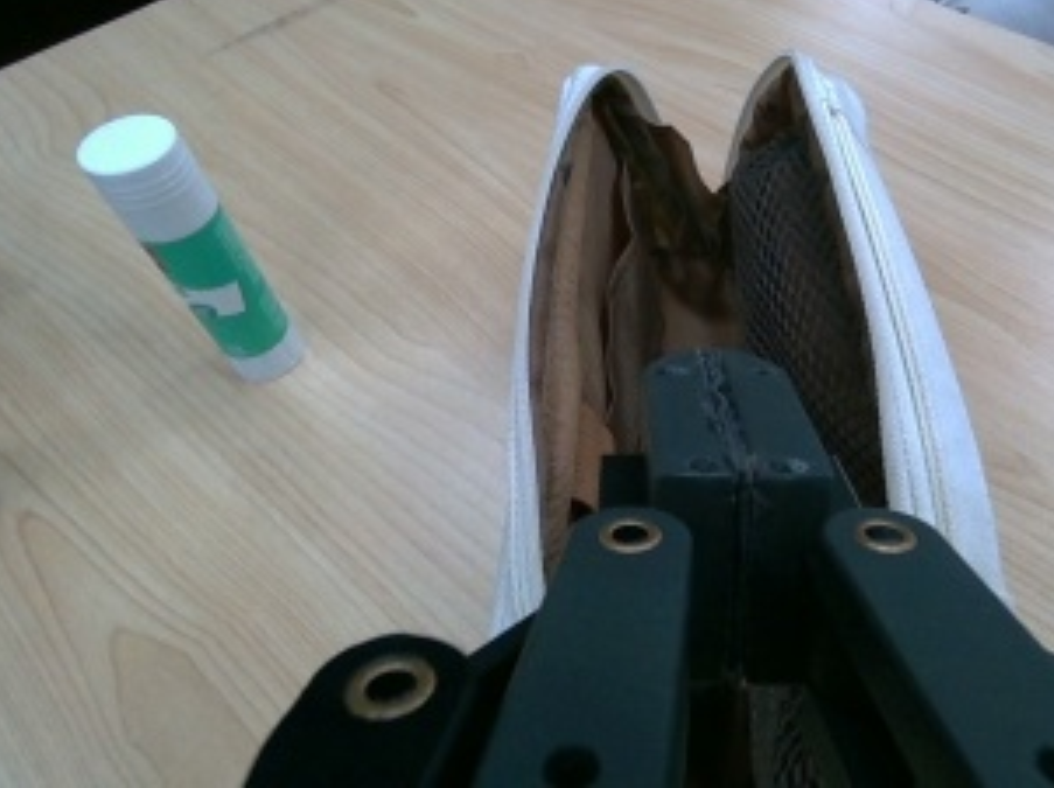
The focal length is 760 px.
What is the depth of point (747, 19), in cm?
41.1
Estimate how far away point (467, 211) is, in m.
0.32
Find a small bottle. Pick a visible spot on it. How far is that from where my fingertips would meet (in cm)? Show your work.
Where the fingertips would meet: at (706, 411), depth ≈ 11.2 cm
Small bottle: at (134, 159), depth ≈ 19.9 cm
Ahead = object depth − fingertip depth = 19.9 − 11.2 = 8.7 cm
Right of the fingertips ≈ -14.4 cm
Down from the fingertips ≈ -6.1 cm
Distance = √(ahead² + right² + down²) = √(8.7² + (-14.4)² + (-6.1)²) = 17.9 cm
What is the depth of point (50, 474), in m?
0.25
